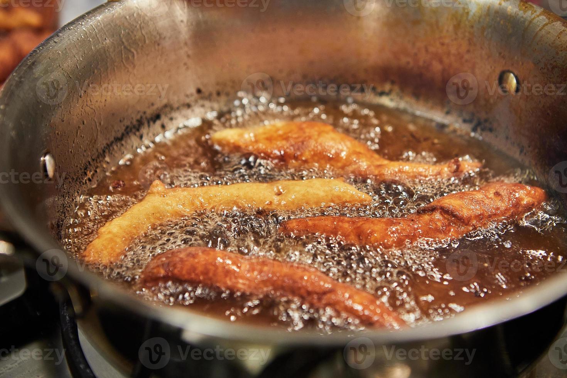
Q1. Let me know the length of the pale golden fritter at pixel (215, 201). [inches]
A1. Approximately 5 in.

Q2. Determine the length of the dark browned fritter at pixel (329, 151). [inches]
A2. Approximately 5 in.

Q3. Quick check: how far is the dark browned fritter at pixel (329, 151) from the pale golden fritter at pixel (215, 201) (inches)?
A3. Approximately 3 in.

